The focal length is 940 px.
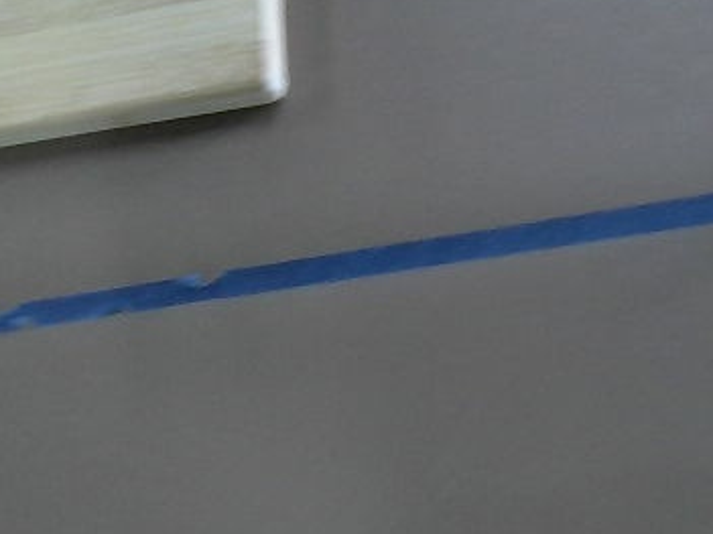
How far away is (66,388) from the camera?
35.2cm

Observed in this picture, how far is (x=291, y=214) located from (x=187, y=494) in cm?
10.4

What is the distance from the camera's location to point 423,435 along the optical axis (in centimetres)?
31.5

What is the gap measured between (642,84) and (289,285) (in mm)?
141

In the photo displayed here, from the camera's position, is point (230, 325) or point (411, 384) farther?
point (230, 325)

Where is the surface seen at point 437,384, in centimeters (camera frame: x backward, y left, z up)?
(-31.6, -2.7, -4.0)

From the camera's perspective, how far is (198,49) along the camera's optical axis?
13.55 inches

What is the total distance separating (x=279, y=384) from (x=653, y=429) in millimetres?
128

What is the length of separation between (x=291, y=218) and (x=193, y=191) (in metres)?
0.039

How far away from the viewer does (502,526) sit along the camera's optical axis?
30.3 centimetres

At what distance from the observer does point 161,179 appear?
0.356 m

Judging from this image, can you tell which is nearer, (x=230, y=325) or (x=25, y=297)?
(x=230, y=325)

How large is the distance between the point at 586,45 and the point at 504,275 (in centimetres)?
8.6

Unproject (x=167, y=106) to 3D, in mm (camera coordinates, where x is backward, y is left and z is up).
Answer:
(-347, 67, 58)

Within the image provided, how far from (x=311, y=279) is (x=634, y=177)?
11.7 cm

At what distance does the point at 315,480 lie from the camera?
0.322 meters

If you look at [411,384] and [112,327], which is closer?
[411,384]

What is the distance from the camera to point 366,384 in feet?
1.058

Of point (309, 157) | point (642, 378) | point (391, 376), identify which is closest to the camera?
point (642, 378)

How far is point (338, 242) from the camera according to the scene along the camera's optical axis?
1.096ft

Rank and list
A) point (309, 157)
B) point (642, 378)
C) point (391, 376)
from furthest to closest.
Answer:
point (309, 157) → point (391, 376) → point (642, 378)

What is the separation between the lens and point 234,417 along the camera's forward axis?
13.12 inches

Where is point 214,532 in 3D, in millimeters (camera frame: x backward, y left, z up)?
(-328, 48, -91)
